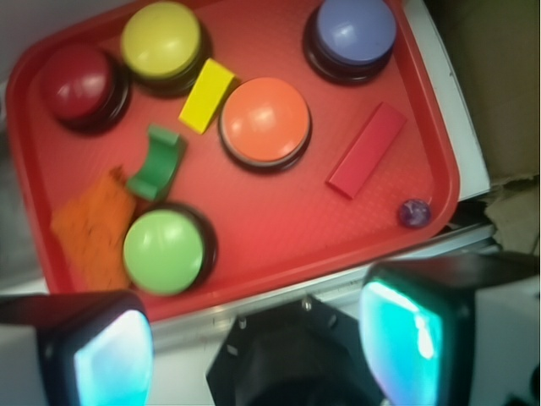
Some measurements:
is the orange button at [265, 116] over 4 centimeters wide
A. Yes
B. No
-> A. Yes
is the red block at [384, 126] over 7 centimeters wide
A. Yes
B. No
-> B. No
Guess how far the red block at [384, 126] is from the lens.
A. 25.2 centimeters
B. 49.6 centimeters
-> A. 25.2 centimeters
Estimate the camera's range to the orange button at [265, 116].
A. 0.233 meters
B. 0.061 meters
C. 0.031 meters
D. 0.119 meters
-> A. 0.233 meters
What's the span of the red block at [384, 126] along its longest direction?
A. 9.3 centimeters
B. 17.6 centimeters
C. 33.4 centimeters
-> A. 9.3 centimeters
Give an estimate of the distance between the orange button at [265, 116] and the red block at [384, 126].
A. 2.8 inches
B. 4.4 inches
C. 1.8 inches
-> B. 4.4 inches
